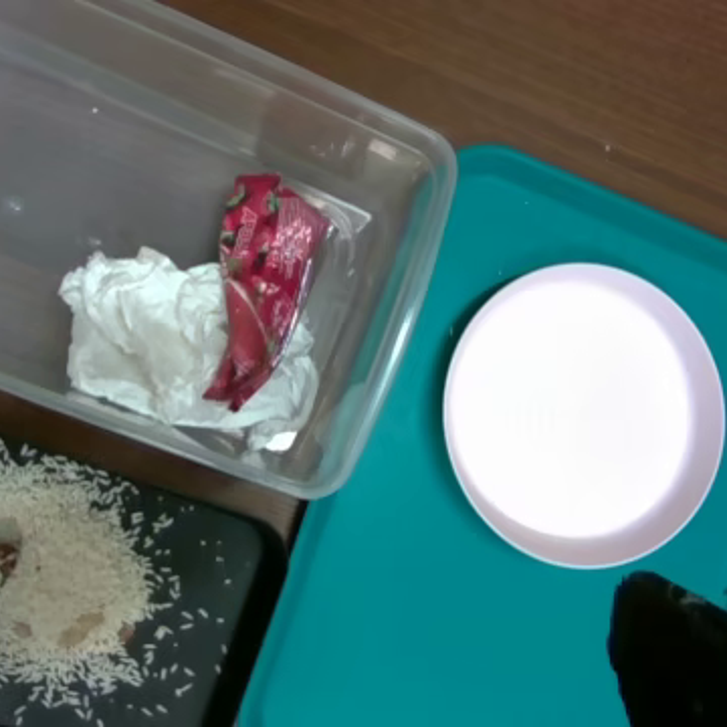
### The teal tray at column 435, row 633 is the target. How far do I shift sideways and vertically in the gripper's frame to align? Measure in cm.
right: 8.2 cm, down: 24.9 cm

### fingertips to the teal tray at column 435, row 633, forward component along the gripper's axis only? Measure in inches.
8.5 in

